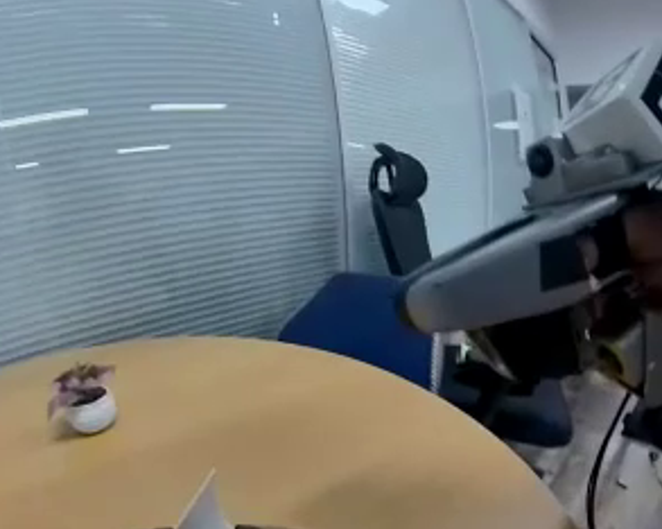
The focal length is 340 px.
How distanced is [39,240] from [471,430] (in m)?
0.826

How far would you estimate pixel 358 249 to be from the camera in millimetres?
1254

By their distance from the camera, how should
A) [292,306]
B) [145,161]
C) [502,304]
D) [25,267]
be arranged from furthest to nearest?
[292,306] → [145,161] → [25,267] → [502,304]

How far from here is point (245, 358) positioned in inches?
21.00

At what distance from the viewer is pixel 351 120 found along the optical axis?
120.3 cm

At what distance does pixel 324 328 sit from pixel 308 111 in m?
0.665

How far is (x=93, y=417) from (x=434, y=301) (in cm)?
35.9

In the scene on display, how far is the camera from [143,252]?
73.4cm

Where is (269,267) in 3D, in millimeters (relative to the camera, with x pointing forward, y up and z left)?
(997, -6, 173)

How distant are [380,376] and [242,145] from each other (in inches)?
28.26

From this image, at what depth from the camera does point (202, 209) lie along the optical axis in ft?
2.761

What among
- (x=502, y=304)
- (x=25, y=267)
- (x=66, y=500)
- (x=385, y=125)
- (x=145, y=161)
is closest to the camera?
(x=502, y=304)

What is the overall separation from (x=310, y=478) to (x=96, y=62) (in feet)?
3.006

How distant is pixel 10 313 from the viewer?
1.670ft

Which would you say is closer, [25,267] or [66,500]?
[66,500]

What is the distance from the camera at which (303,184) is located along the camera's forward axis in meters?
1.073

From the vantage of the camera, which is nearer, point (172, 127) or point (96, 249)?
point (96, 249)

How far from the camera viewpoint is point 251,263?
95.2 centimetres

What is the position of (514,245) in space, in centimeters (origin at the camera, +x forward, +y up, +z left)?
(13.2, 0.9, -6.8)

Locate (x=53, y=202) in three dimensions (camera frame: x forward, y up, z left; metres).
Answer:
(0.585, 0.174, 0.568)

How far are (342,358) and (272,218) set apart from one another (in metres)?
0.569

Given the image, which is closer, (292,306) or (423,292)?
(423,292)

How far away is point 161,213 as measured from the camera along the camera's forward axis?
765 mm
